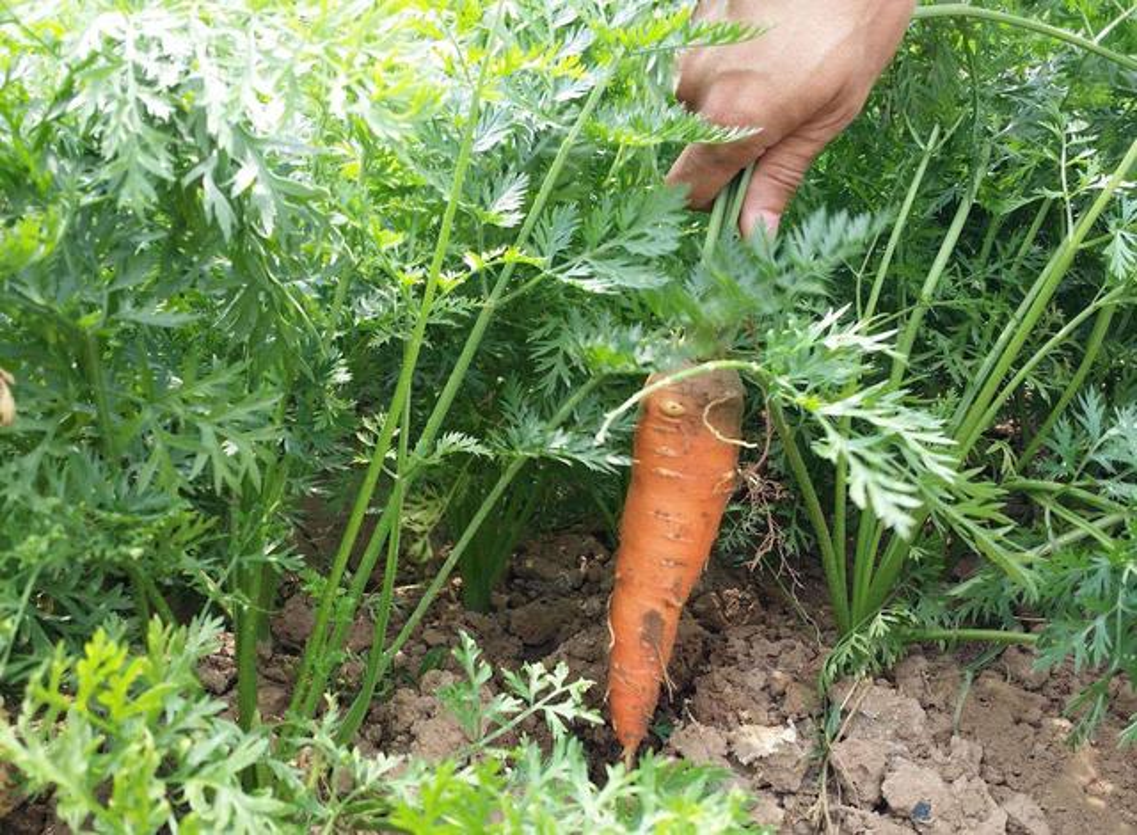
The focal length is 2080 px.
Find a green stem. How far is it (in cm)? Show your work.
Location: (395, 398)
Edges: (299, 702), (496, 25)
Span in pixels = √((496 - 299)² + (702 - 25)²) = 705 px
Real span ≈ 30.9 cm
Depth = focal length × real span / span in pixels = 2080 × 30.9 / 705 = 91.2 cm
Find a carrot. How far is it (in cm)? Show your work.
Location: (668, 533)
Edges: (626, 761), (704, 373)
Span in pixels = √((704 - 626)² + (761 - 373)²) = 396 px
Real span ≈ 19.4 cm
Depth = focal length × real span / span in pixels = 2080 × 19.4 / 396 = 101.9 cm
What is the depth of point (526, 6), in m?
0.948
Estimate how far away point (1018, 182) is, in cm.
109.6
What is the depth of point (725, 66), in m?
0.967
